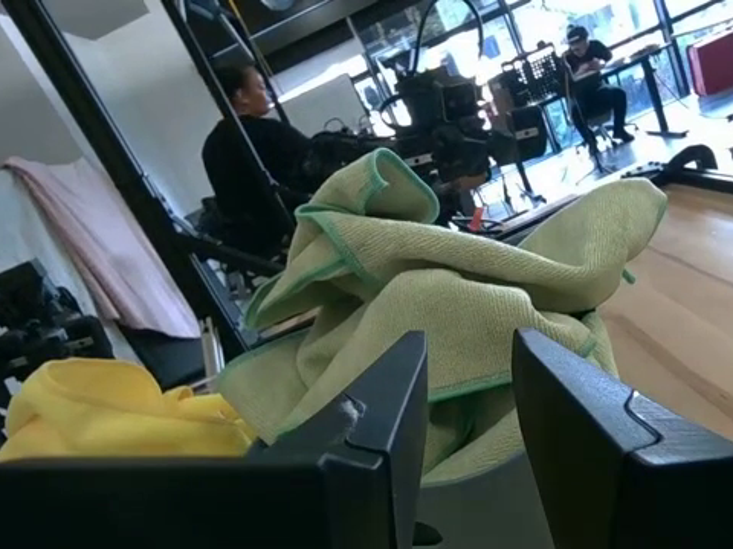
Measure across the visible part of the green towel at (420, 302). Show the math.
Physical span ≈ 20.3 cm
Edges: (285, 269), (611, 349)
Span in the image = sqrt((611 - 285)^2 + (349 - 269)^2) = 336 px
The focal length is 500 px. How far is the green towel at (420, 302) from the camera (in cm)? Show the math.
Distance from the camera = focal length * physical span / span in the image = 500 * 20.3 / 336 = 30.2 cm
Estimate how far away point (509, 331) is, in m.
0.250
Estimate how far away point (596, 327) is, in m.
0.293
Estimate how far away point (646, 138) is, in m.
4.592
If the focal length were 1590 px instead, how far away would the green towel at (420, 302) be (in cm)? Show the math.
Distance from the camera = focal length * physical span / span in the image = 1590 * 20.3 / 336 = 96.1 cm
